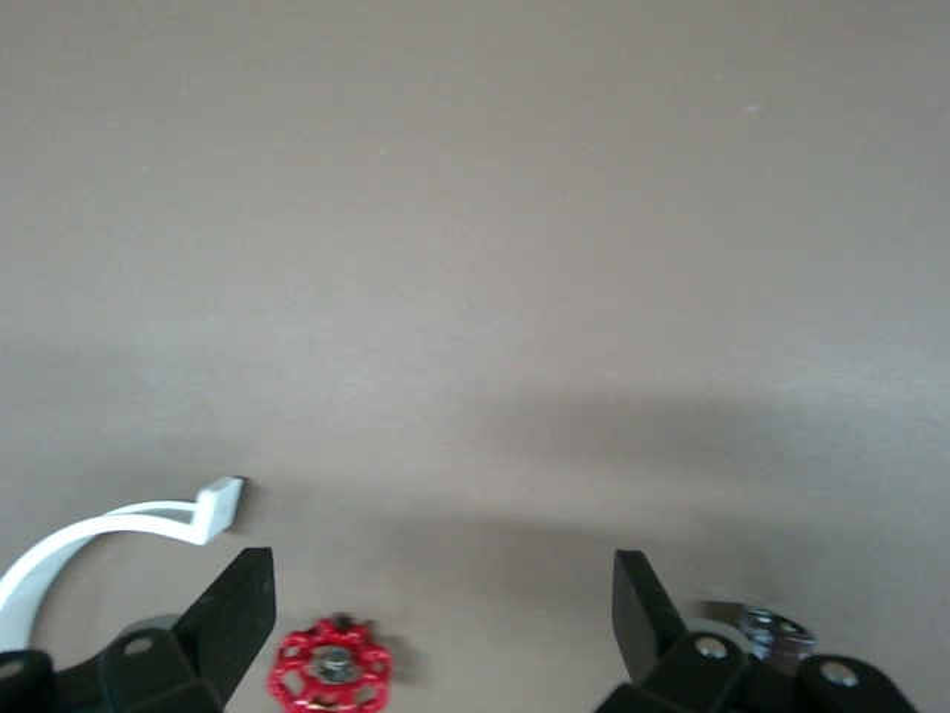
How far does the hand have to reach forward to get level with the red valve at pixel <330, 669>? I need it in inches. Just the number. 2.7
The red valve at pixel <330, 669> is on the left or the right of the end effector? left
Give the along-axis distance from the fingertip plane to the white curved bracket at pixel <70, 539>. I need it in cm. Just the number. 9.3
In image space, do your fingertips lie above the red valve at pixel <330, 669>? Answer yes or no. Yes
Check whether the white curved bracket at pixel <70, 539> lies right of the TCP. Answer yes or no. No
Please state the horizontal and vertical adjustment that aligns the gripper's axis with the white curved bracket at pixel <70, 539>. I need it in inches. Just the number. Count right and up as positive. (-6.9, -1.0)
